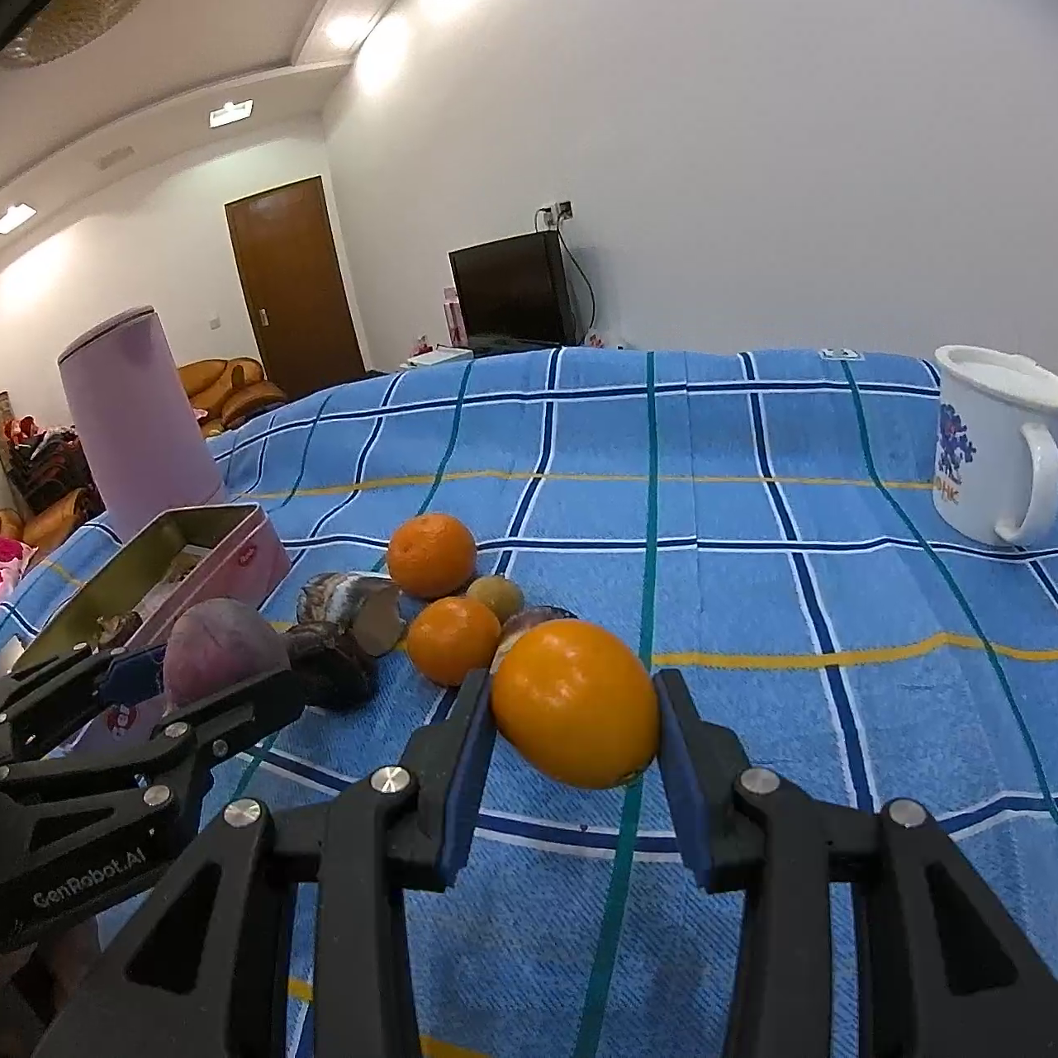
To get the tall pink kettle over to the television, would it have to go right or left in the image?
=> Right.
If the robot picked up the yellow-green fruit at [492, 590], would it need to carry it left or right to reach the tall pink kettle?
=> Left.
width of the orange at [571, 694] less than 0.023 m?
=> No.
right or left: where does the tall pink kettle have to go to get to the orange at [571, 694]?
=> Right.
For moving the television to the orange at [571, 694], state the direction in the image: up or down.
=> Down.
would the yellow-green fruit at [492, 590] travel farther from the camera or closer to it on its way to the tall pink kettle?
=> Farther.
